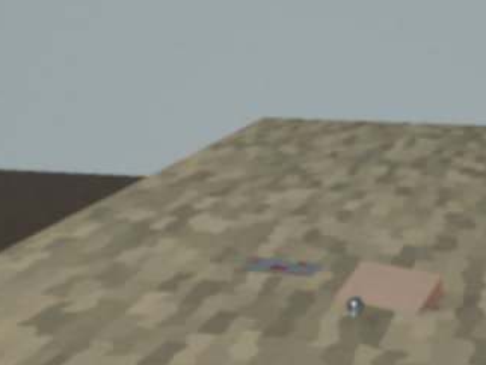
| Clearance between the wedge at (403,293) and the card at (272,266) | 0.063 m |
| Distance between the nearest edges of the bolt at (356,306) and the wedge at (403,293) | 0.026 m |
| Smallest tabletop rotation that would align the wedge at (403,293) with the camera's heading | 51 degrees |
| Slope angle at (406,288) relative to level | 26 degrees |
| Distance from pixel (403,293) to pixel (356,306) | 0.069 m |
